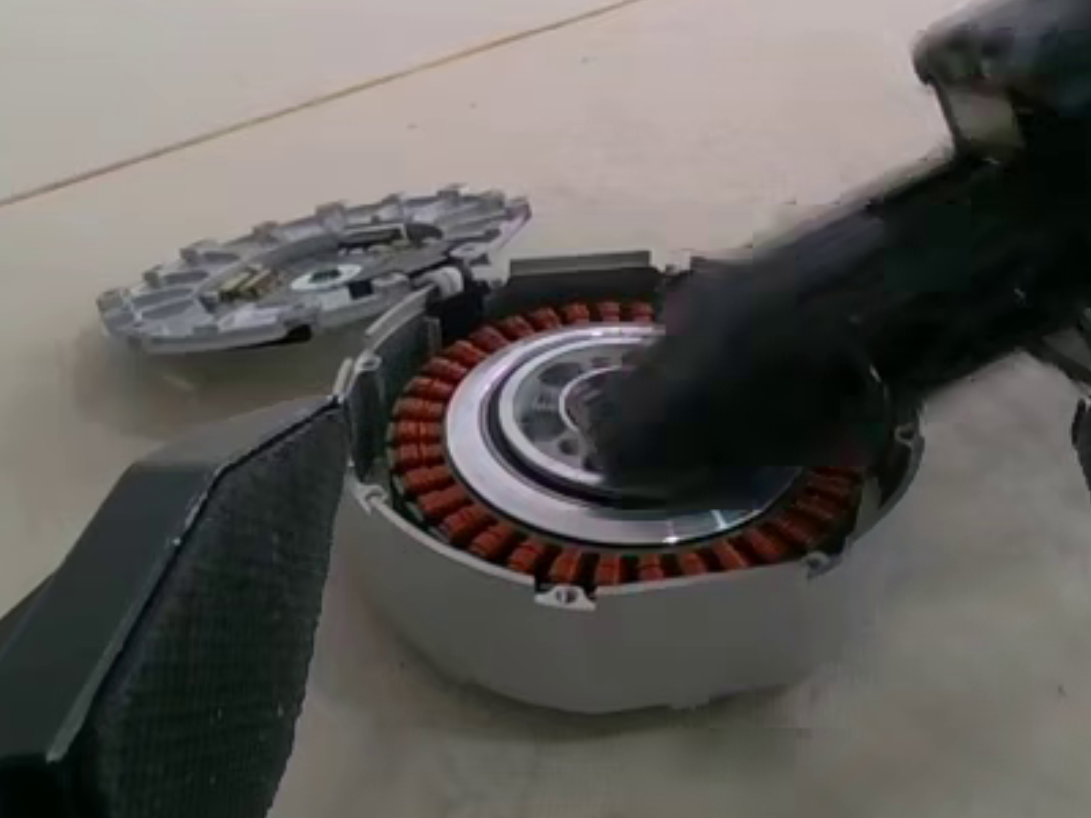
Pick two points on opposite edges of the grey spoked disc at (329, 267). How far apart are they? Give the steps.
True span ~ 8.1 cm
Edge pixels: (111, 332), (527, 209)
Span in pixels = sqrt((527 - 111)**2 + (332 - 209)**2) = 434 px
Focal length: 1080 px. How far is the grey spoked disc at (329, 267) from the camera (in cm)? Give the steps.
Depth = focal length * true span / span in pixels = 1080 * 8.1 / 434 = 20.2 cm
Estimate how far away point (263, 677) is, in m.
0.08
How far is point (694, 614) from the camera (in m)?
0.13
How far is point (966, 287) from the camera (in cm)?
13.2
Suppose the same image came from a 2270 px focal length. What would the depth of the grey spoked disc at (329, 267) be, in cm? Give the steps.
Depth = focal length * true span / span in pixels = 2270 * 8.1 / 434 = 42.4 cm
